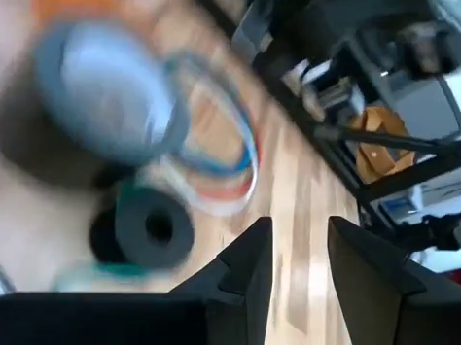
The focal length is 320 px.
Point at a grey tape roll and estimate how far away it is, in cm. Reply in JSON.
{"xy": [153, 220], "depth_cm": 22.0}
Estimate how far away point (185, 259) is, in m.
0.230
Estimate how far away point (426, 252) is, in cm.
82.9
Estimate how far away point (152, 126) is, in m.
0.192
